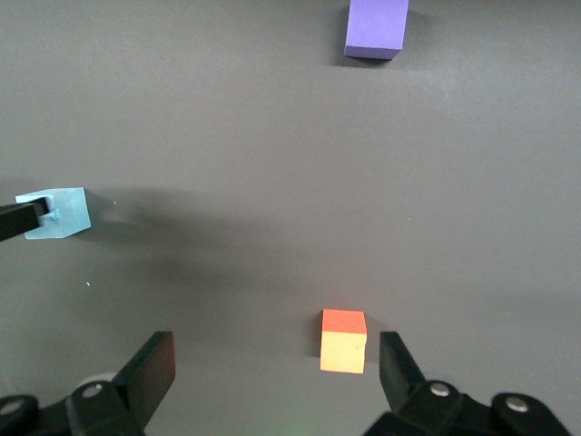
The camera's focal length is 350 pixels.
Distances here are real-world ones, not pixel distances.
Question: Now find how far point x=280, y=280 is from point x=178, y=193. No need to be exact. Tell me briefly.
Answer: Straight line: 20 cm.

Question: Would you say point x=505, y=65 is behind point x=123, y=127, depth-wise, from the camera's view?
Answer: no

Question: distance camera point x=143, y=133
No need to be exact. Tell me briefly.
Answer: Approximately 49 cm.

